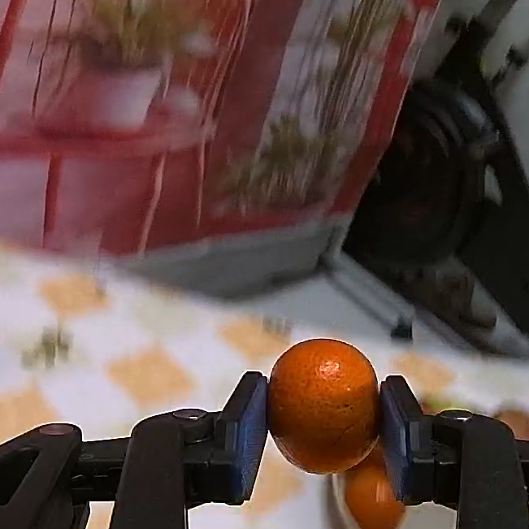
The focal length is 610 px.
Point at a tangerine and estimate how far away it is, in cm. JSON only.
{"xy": [321, 383], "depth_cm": 14.7}
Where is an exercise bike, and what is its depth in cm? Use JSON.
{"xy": [447, 196], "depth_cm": 140.9}
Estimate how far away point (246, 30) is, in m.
0.942
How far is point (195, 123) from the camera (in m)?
0.974
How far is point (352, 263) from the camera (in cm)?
152.4
